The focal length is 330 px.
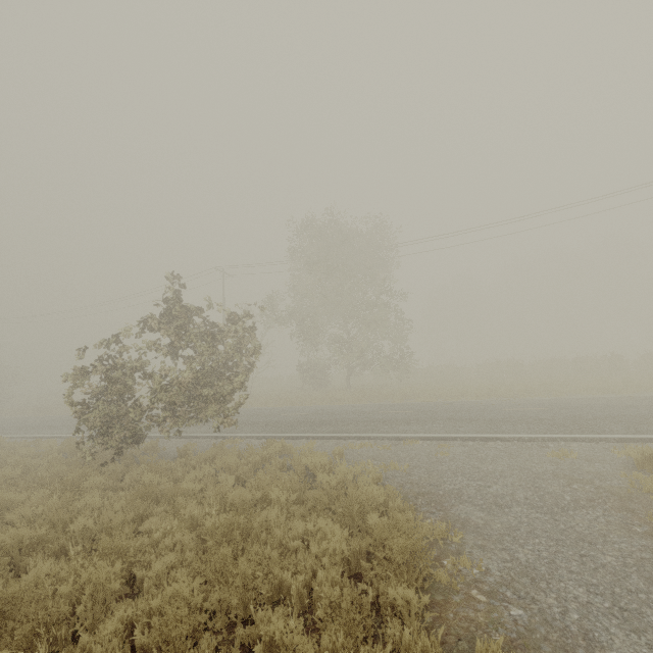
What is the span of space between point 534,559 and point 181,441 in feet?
41.4

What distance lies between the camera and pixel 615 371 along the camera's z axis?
22.0 meters

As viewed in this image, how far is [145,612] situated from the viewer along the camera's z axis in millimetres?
3742

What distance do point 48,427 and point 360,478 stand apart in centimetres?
2161

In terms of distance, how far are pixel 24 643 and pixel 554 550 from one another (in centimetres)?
649

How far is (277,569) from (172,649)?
4.65 feet

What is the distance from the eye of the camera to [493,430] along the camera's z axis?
404 inches

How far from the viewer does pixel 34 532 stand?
5.64 m

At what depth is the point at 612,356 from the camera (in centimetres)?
2230

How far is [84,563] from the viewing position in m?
4.39

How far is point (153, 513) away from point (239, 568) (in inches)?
145

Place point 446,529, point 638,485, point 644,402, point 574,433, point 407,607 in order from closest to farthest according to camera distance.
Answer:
point 407,607
point 446,529
point 638,485
point 574,433
point 644,402

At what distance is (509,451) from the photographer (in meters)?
8.66

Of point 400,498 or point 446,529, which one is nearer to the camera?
point 446,529

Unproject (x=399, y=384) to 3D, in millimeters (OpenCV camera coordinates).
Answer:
(6249, 4938, 27969)

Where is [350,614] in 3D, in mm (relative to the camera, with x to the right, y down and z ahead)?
(249, 2990, 3387)

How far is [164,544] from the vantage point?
518 cm

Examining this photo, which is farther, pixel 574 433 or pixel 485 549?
pixel 574 433

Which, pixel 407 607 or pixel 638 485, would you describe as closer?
pixel 407 607

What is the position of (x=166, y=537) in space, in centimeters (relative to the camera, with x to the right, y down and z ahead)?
(-258, 340, 527)

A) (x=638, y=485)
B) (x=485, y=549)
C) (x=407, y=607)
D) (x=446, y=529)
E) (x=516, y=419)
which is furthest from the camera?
(x=516, y=419)
